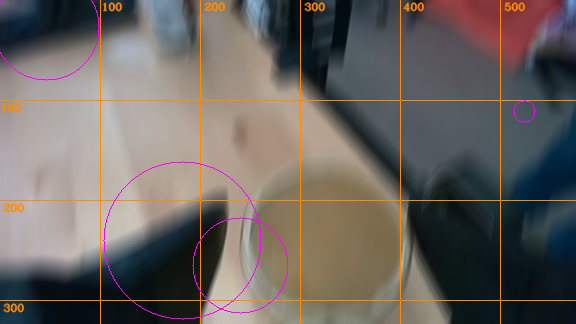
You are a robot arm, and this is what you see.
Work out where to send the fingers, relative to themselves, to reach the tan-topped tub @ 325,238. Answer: 0.002 m right, 0.003 m down, 0.011 m back
